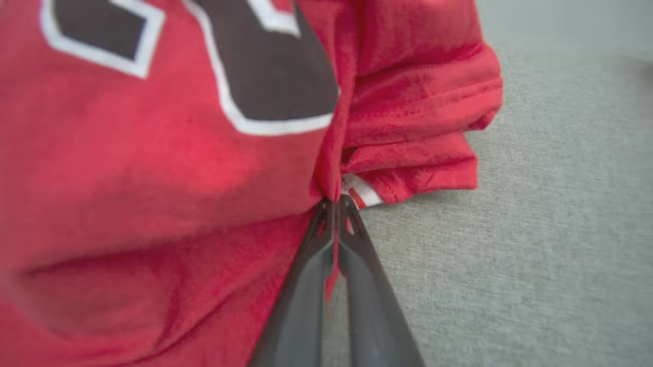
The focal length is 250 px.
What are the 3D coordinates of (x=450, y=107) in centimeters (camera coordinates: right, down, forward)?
(5.0, -3.0, 10.1)

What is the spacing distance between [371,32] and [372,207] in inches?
2.98

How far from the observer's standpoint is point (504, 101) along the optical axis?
17.1 centimetres

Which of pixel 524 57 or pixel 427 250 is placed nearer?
pixel 427 250

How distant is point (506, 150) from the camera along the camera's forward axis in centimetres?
14.3

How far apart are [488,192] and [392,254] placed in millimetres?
61

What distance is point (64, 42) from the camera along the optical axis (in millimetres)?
44

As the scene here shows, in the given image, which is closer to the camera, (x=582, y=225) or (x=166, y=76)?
(x=166, y=76)

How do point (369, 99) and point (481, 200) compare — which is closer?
point (369, 99)

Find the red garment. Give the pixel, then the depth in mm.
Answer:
(153, 153), 50 mm

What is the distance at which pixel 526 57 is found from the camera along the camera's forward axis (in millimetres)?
213

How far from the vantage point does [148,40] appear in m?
0.050

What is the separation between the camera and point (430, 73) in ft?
0.313

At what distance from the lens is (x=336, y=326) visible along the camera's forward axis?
0.317ft

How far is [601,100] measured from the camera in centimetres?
17.2

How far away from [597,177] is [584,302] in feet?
0.247

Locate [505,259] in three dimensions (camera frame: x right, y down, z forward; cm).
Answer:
(7.8, 3.4, 10.7)

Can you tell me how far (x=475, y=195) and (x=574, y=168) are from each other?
6.4cm
